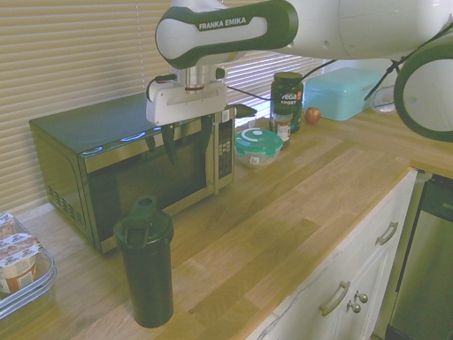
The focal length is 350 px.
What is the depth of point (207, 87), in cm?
75.4
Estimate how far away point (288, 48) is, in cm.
47.5
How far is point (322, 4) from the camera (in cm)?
44.1
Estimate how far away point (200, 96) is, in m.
0.759
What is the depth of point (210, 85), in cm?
75.1
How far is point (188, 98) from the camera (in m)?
0.737
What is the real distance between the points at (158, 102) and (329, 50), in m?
0.342
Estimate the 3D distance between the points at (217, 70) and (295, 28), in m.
0.306
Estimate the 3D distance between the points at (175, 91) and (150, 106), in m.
0.058
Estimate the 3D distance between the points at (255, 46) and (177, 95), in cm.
26.6
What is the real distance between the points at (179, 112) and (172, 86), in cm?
5.7
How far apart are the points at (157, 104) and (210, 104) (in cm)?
13.9
